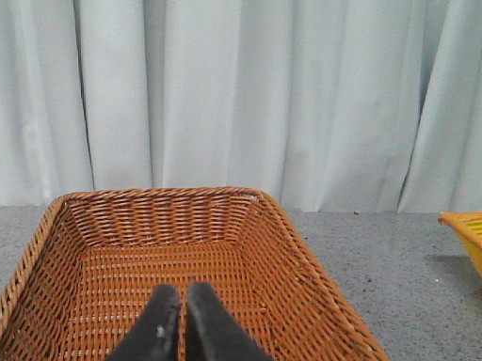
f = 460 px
left or right from the fingertips to the brown wicker basket located at (102, 246)	left
the brown wicker basket located at (102, 246) along-axis offset from fingertips (cm)	37.1
the yellow basket located at (466, 225) distance from fingertips (cm)	43.9
